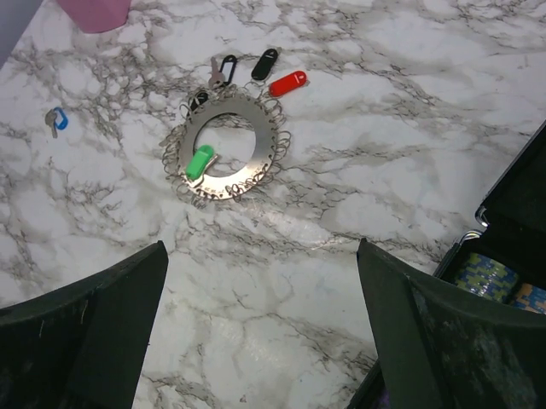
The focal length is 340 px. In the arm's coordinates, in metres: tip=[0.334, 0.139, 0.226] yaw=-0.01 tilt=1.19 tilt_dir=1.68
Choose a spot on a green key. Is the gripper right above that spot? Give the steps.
Green key: pixel (203, 155)
Where the gripper would land: (331, 284)
Gap right in the picture ~ -0.148 m
Gap up in the picture ~ 0.163 m
Picture right, in the arm's axes = (cos(yaw), sin(yaw)) = (cos(-0.01), sin(-0.01)) = (1.000, -0.010)
Picture up, in the arm's axes = (-sin(yaw), cos(yaw)) = (0.010, 1.000)
Move = gap right * picture right + gap up * picture up = -0.148 * (1.000, -0.010) + 0.163 * (0.010, 1.000) = (-0.146, 0.164) m
Target = tip + move = (0.334, 0.139) + (-0.146, 0.164) = (0.188, 0.303) m
Length of the move = sqrt((-0.146)**2 + 0.164**2) = 0.220 m
Lined up (within 0.02 m)? 0.220 >= 0.02, so no
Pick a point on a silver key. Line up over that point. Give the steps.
Silver key: pixel (217, 80)
Where the gripper would land: (331, 284)
Gap right in the picture ~ -0.136 m
Gap up in the picture ~ 0.273 m
Picture right, in the arm's axes = (cos(yaw), sin(yaw)) = (cos(-0.01), sin(-0.01)) = (1.000, -0.010)
Picture up, in the arm's axes = (-sin(yaw), cos(yaw)) = (0.010, 1.000)
Move = gap right * picture right + gap up * picture up = -0.136 * (1.000, -0.010) + 0.273 * (0.010, 1.000) = (-0.133, 0.274) m
Target = tip + move = (0.334, 0.139) + (-0.133, 0.274) = (0.201, 0.413) m
Length of the move = sqrt((-0.133)**2 + 0.274**2) = 0.305 m
Lined up before moving (within 0.02 m)? 0.305 >= 0.02, so no
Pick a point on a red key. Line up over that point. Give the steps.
Red key: pixel (294, 80)
Where the gripper would land: (331, 284)
Gap right in the picture ~ -0.027 m
Gap up in the picture ~ 0.244 m
Picture right, in the arm's axes = (cos(yaw), sin(yaw)) = (cos(-0.01), sin(-0.01)) = (1.000, -0.010)
Picture up, in the arm's axes = (-sin(yaw), cos(yaw)) = (0.010, 1.000)
Move = gap right * picture right + gap up * picture up = -0.027 * (1.000, -0.010) + 0.244 * (0.010, 1.000) = (-0.025, 0.244) m
Target = tip + move = (0.334, 0.139) + (-0.025, 0.244) = (0.309, 0.383) m
Length of the move = sqrt((-0.025)**2 + 0.244**2) = 0.245 m
Lined up before moving (within 0.02 m)? 0.245 >= 0.02, so no
